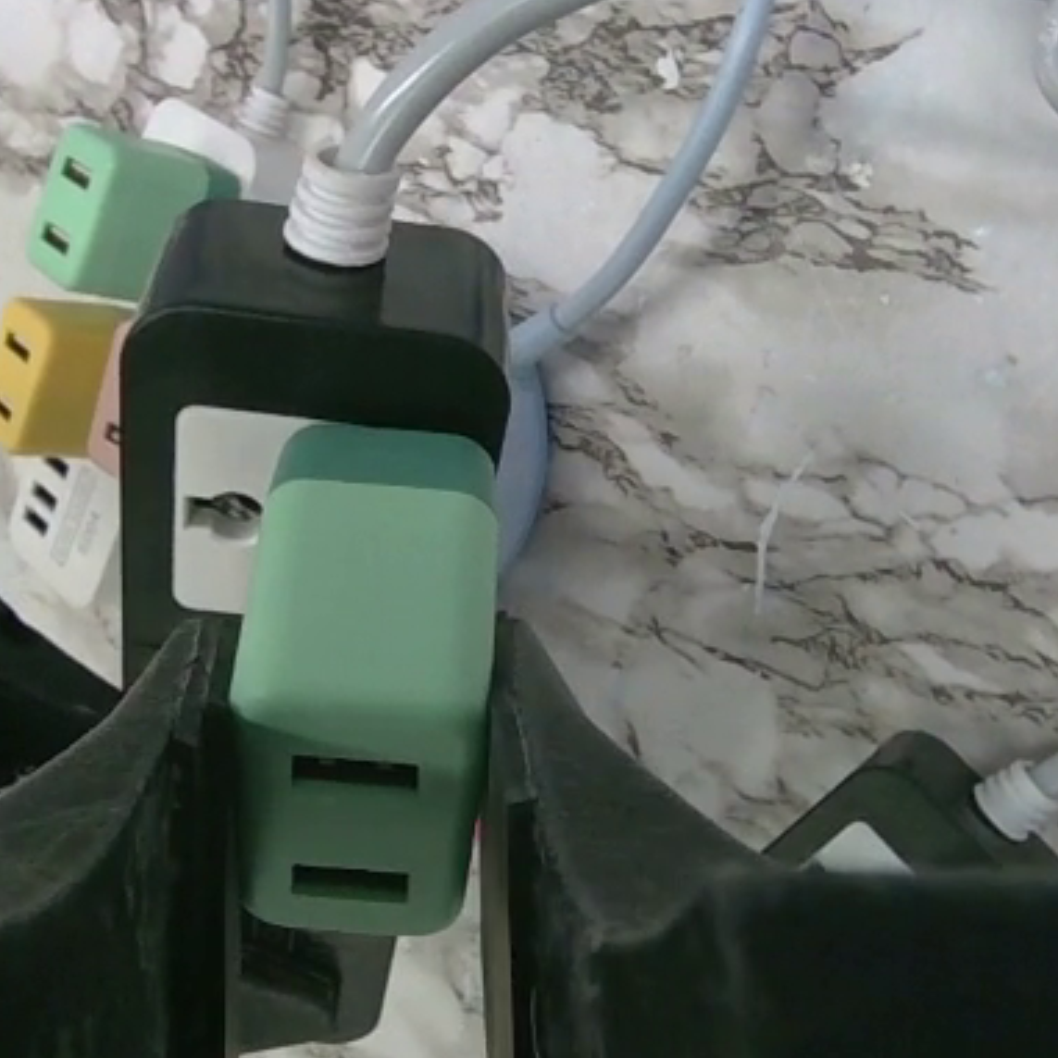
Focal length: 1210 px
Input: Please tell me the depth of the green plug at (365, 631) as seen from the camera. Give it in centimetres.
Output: 11.8
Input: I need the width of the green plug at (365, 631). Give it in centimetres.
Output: 2.4
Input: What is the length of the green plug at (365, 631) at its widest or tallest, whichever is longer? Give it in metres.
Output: 0.055
